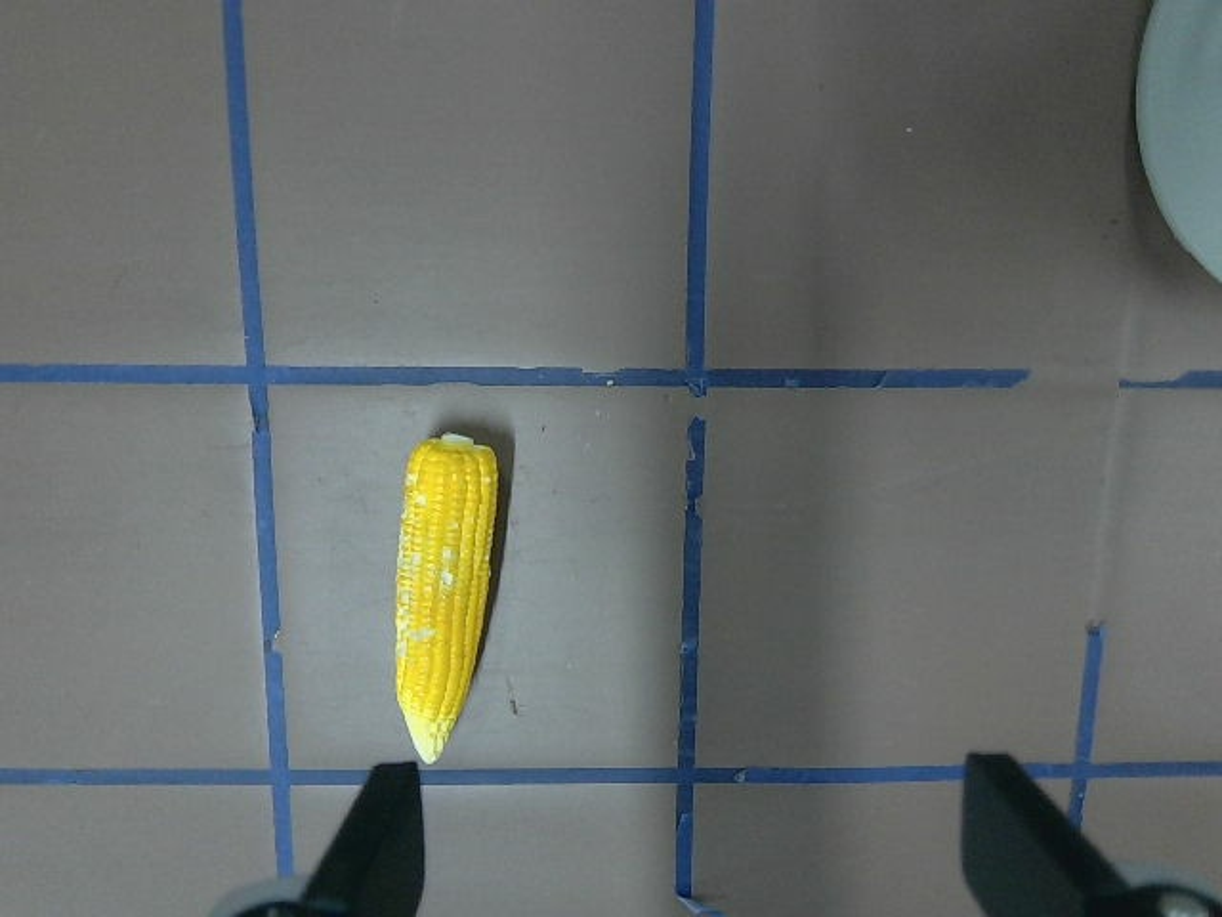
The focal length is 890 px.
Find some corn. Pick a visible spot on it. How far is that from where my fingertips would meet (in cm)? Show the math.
Where the fingertips would meet: pixel (684, 779), depth: about 16.0 cm
Corn: pixel (451, 472), depth: about 44.6 cm
Ahead = object depth - fingertip depth = 44.6 - 16.0 = 28.6 cm
Right of the fingertips: about -9.5 cm
Down from the fingertips: about -5.2 cm
Distance = sqrt(ahead^2 + right^2 + down^2) = sqrt(28.6^2 + (-9.5)^2 + (-5.2)^2) = 30.6 cm
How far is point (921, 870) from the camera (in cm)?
54.7
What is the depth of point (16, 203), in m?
0.458
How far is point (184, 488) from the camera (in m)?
0.490
